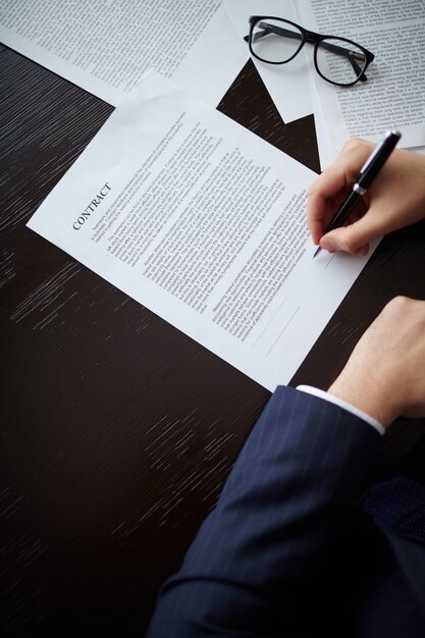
the eyeglass frame at column 310, row 40 or the white shirt cuff at column 342, row 406 larger: The eyeglass frame.
the black pen at column 364, row 179 real width: 0.5in.
length of the black pen at column 364, row 179: 5.5in.
the eyeglasses at column 325, row 49 span: 5.1in.
camera-to-black pen at column 364, row 179 distance: 21.2in.
